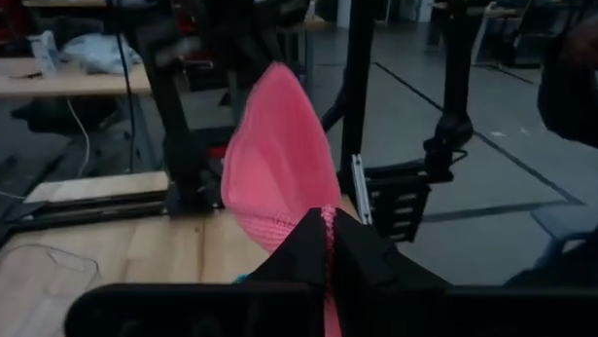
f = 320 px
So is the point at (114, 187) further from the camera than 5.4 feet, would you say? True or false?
false
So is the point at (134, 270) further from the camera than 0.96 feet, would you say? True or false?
true
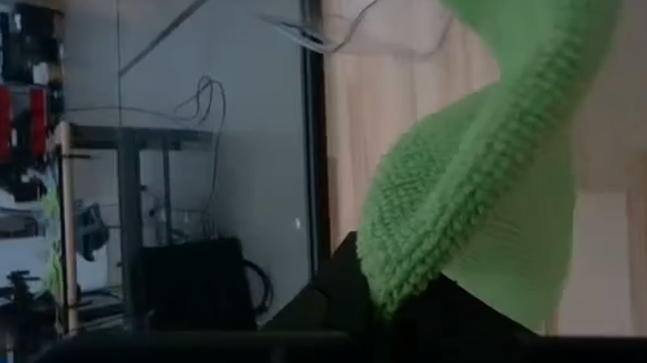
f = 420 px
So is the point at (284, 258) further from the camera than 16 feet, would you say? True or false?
false
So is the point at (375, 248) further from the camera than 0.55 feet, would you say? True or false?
false
